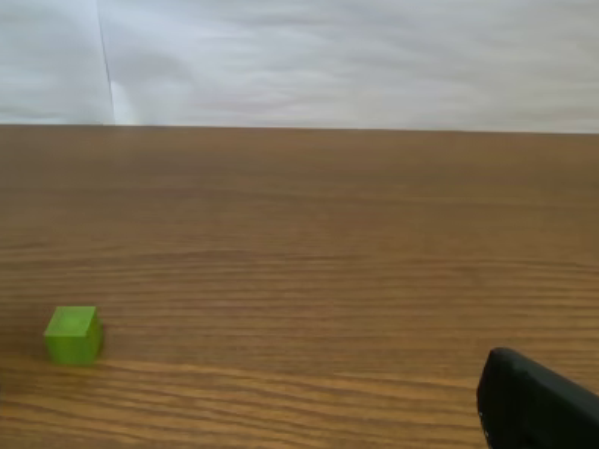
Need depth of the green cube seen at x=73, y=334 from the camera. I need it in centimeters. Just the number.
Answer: 30.5
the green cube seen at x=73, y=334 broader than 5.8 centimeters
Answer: No.
